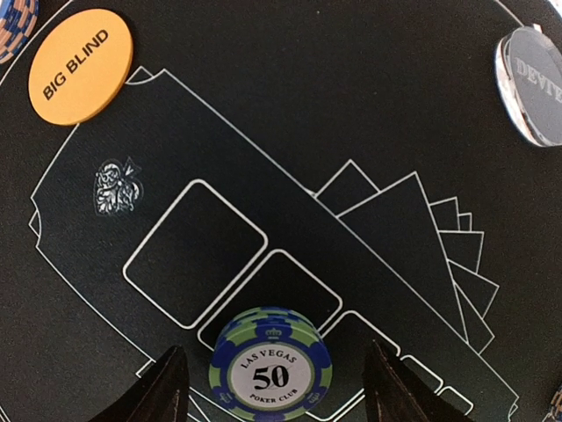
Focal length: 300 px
Prompt: How much do the fingers need to go left or right to get in line with the orange Big Blind button at (81,65)?
Response: Left by 7.4 cm

Prompt: Figure out if the end effector must move up or down in its own image frame to point at the orange Big Blind button at (81,65).
Response: Up

Prompt: Tell me the distance from the camera to the orange Big Blind button at (81,65).
Response: 9.0 cm

